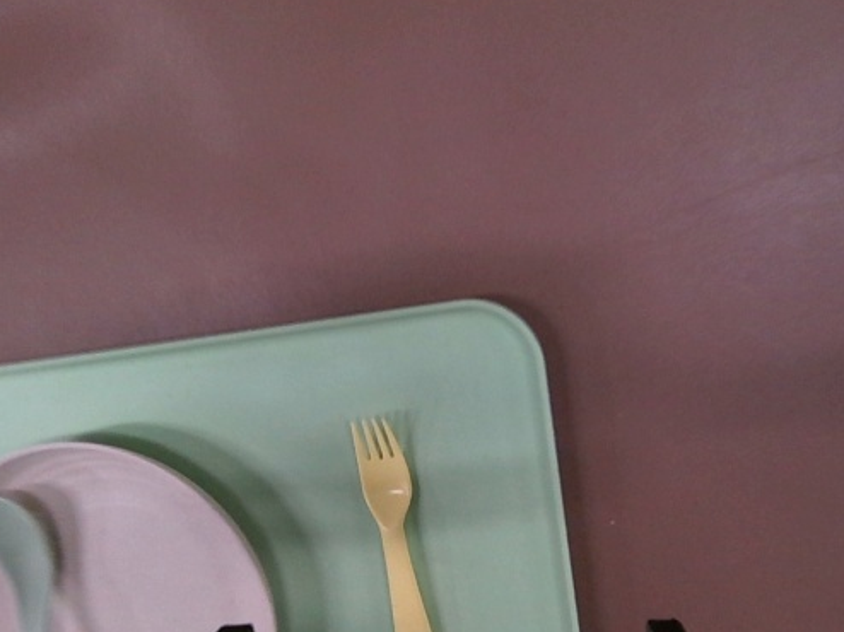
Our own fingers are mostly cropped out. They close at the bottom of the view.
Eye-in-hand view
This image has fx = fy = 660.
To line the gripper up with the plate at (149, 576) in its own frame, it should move 181 millimetres to the left and 67 millimetres down.
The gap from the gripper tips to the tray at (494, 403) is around 166 millimetres.
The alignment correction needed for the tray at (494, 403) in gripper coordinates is 11 millimetres to the right and 35 millimetres up.
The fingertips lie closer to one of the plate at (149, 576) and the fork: the fork.
